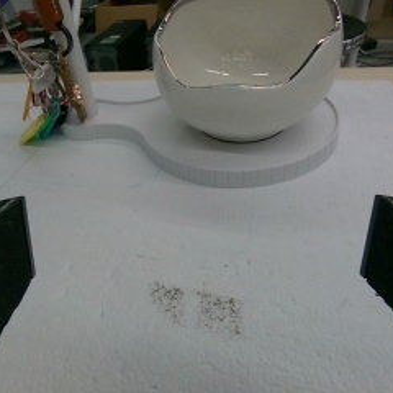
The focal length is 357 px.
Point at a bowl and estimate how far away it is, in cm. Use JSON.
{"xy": [246, 74], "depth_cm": 31.1}
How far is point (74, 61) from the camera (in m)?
0.306
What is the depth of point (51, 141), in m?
0.345
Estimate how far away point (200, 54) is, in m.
0.307
